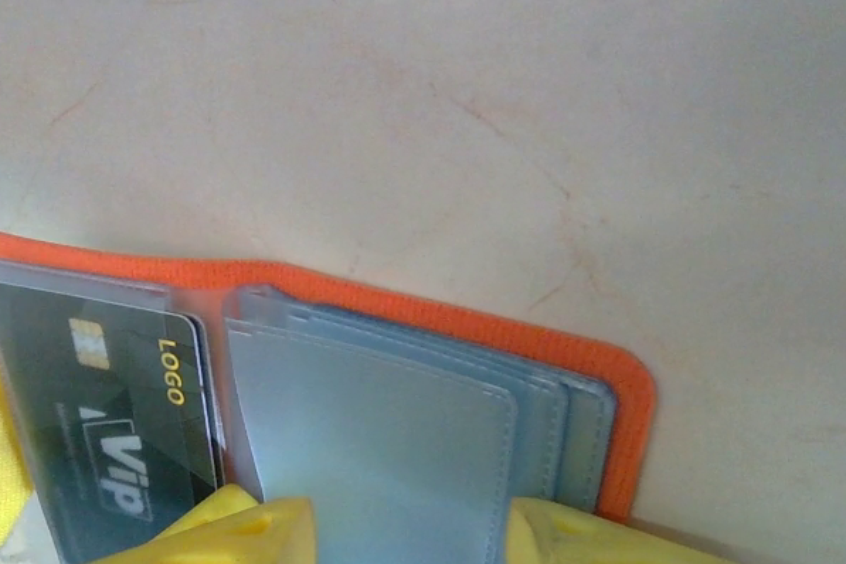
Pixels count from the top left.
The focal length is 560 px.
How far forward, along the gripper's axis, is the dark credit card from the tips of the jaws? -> 34 mm
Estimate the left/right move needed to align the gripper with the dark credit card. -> left by 68 mm
